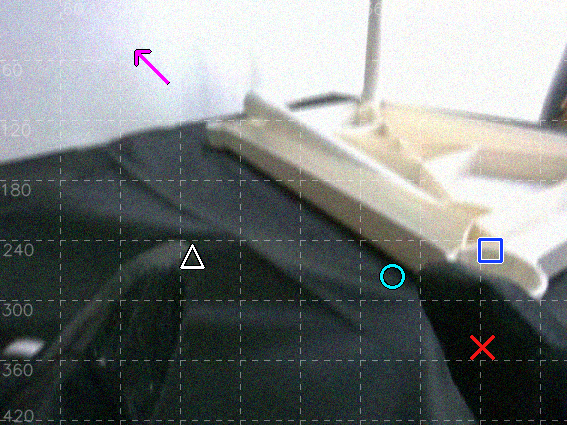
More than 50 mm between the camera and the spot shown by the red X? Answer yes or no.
Yes.
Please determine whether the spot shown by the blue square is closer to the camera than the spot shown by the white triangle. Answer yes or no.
No.
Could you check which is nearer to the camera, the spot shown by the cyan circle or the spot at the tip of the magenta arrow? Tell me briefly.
The closer one is the spot shown by the cyan circle.
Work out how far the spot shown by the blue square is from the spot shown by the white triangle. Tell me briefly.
Estimated: 179 mm.
